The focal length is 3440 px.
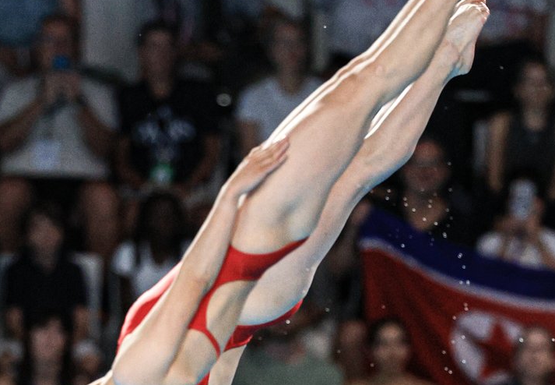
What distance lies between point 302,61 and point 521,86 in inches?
45.3

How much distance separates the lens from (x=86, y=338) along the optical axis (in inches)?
637

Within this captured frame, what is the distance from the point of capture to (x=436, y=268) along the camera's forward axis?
54.6ft

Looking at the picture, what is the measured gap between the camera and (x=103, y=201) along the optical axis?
16.8m

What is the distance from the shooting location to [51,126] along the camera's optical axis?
17.3 metres

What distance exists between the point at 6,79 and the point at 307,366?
2.89 m

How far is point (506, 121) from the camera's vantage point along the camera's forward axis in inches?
661

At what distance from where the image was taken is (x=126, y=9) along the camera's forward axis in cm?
1821

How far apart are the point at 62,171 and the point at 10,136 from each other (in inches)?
12.4

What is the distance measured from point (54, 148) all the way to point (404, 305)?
2006mm

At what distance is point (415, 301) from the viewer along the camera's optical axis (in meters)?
16.6

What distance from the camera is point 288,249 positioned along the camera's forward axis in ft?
34.5

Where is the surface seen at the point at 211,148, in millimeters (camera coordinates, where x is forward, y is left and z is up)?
(17266, 332, 221)

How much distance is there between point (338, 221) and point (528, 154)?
586 centimetres

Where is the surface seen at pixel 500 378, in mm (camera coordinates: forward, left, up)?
(15835, -1028, -854)

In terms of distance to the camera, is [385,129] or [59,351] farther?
[59,351]

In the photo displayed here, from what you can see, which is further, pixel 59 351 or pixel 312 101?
pixel 59 351

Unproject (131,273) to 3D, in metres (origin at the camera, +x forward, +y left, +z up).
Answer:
(16.34, 0.69, -0.39)

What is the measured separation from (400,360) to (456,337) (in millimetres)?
818

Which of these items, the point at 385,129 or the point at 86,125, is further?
the point at 86,125

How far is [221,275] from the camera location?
1027 centimetres
